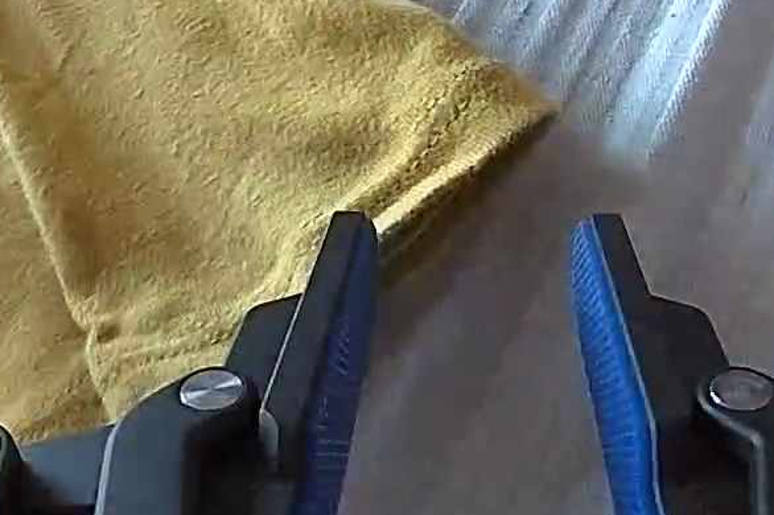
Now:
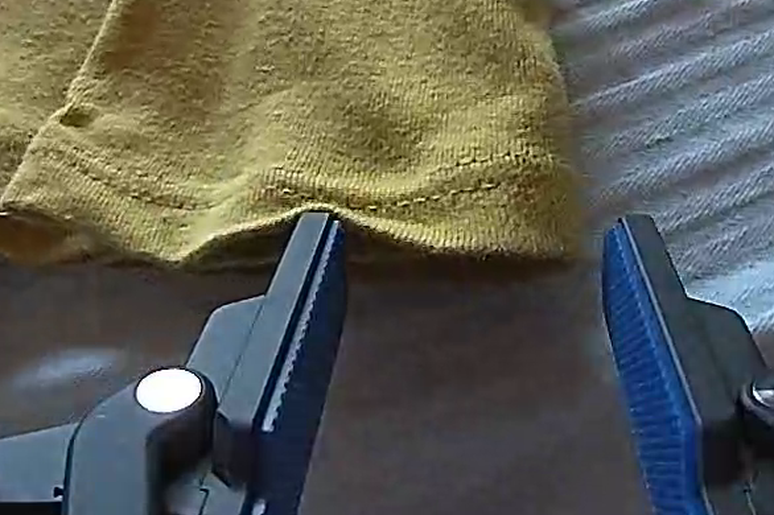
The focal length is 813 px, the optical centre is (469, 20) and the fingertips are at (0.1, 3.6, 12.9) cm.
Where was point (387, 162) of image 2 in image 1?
[370, 155]
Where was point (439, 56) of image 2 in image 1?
[337, 64]
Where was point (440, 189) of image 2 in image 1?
[433, 134]
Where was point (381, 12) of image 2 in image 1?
[262, 74]
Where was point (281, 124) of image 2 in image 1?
[267, 200]
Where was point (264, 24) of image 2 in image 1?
[180, 152]
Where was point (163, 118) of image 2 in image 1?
[171, 277]
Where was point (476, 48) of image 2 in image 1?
[361, 37]
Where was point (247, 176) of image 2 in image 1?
[286, 252]
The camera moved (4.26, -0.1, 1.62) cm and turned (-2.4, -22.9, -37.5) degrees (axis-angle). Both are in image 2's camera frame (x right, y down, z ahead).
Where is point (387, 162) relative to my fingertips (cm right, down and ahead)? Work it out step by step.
In image 1: (370, 155)
Lens distortion: small
Corrected for the turn = (370, 155) rotated by (2.4, 22.9, 37.5) degrees = (625, 139)
Shift in x = 625 - 387 = 238 px
Pixels from centre = 625 - 469 = 156 px
Depth = (focal length * move right - pixels from centre * move ahead) / shift = (813 * 4.26 - 156 * 1.62) / 238 = (3463.38 - 252.72) / 238 = 3210.66 / 238 = 13.5 cm
Right of the camera = (x - centre x) * depth / focal length = (387 - 469) * 13.5 / 813 = -1.4 cm
Down from the camera = (y - centre y) * depth / focal length = (162 - 20) * 13.5 / 813 = 2.4 cm
From the fingertips = (right, down, depth) - fingertips = (-1.4, 2.4, 13.5) - (0.1, 3.6, 12.9) = (-1.5, -1.2, 0.6) cm
Between the fingers? maybe
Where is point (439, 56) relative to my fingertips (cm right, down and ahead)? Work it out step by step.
In image 1: (337, 64)
Lens distortion: small
Corrected for the turn = (337, 64) rotated by (2.4, 22.9, 37.5) degrees = (655, 47)
Shift in x = 655 - 439 = 216 px
Pixels from centre = 655 - 469 = 186 px
Depth = (focal length * move right - pixels from centre * move ahead) / shift = (813 * 4.26 - 186 * 1.62) / 216 = (3463.38 - 301.32) / 216 = 3162.06 / 216 = 14.6 cm
Right of the camera = (x - centre x) * depth / focal length = (439 - 469) * 14.6 / 813 = -0.5 cm
Down from the camera = (y - centre y) * depth / focal length = (56 - 20) * 14.6 / 813 = 0.6 cm
From the fingertips = (right, down, depth) - fingertips = (-0.5, 0.6, 14.6) - (0.1, 3.6, 12.9) = (-0.6, -3.0, 1.7) cm
Between the fingers? no
